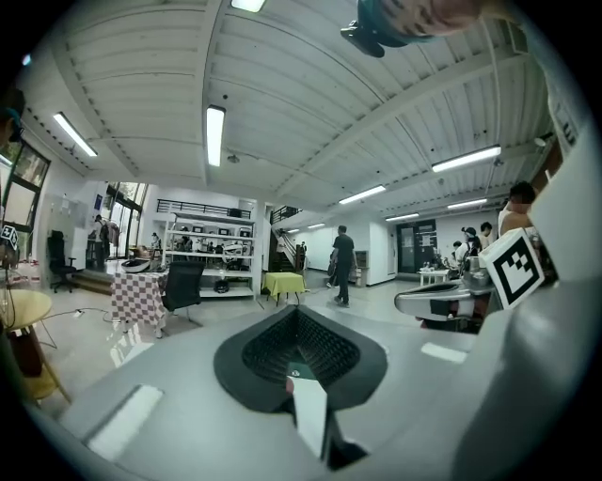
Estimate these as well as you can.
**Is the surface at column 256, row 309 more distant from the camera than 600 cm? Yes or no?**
no

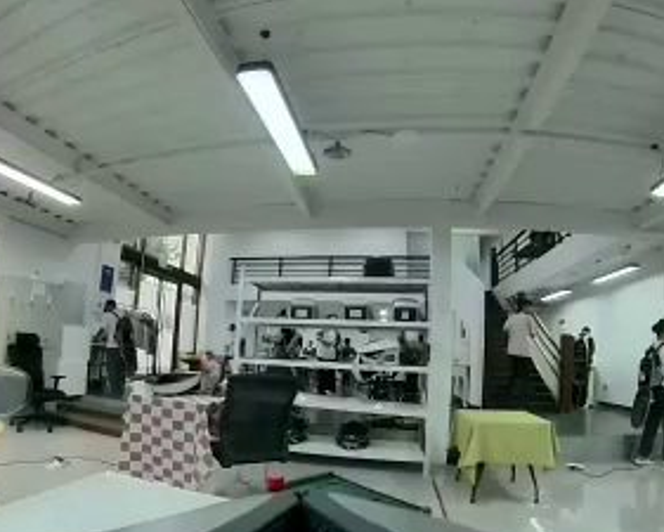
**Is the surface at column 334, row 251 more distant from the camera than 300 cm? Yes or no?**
yes

